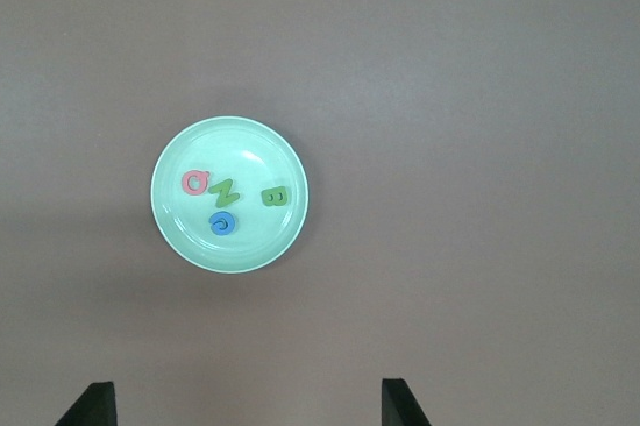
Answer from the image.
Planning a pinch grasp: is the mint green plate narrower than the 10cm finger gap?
No.
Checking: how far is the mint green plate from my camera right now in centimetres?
58.6cm.
